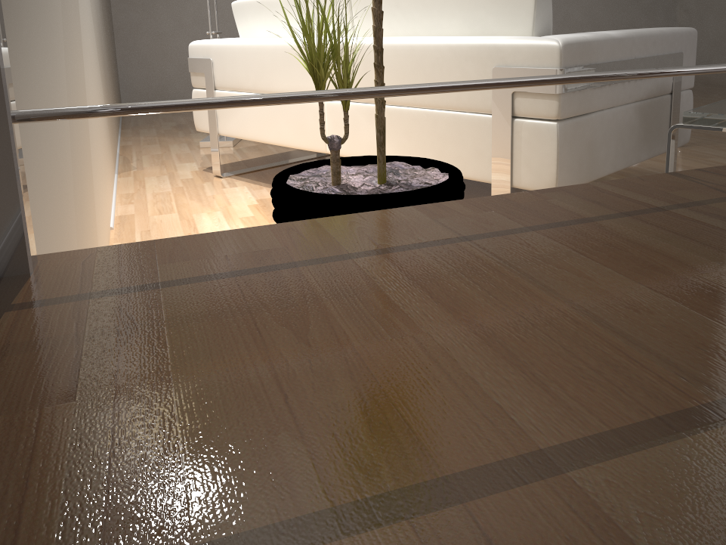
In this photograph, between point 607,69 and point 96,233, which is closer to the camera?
point 96,233

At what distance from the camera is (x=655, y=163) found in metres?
2.77

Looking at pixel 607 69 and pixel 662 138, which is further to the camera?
pixel 662 138

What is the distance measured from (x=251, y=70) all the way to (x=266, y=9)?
276 mm

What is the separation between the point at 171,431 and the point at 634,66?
1830 millimetres

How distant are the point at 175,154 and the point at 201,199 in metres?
0.98

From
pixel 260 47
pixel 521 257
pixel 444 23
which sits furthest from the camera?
pixel 260 47

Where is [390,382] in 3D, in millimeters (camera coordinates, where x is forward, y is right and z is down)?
(345, 14, 54)

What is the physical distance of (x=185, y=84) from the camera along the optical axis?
5.65 m

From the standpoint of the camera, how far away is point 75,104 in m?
1.31

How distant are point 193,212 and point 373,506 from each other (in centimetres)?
215

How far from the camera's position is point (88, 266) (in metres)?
0.52

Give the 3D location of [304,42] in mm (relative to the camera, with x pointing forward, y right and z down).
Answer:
(1173, -108, -421)

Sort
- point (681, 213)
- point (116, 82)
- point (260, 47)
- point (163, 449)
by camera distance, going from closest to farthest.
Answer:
point (163, 449) < point (681, 213) < point (260, 47) < point (116, 82)

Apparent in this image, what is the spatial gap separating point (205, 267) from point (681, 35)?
6.59 feet

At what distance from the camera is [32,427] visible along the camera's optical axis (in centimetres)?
32

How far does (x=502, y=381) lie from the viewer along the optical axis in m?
0.34

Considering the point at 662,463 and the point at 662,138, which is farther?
the point at 662,138

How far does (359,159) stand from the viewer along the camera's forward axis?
1433mm

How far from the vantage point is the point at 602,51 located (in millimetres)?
1658

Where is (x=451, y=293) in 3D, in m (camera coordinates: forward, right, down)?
(0.44, 0.06, 0.01)

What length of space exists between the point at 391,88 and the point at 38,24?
599 mm

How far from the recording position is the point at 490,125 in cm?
173
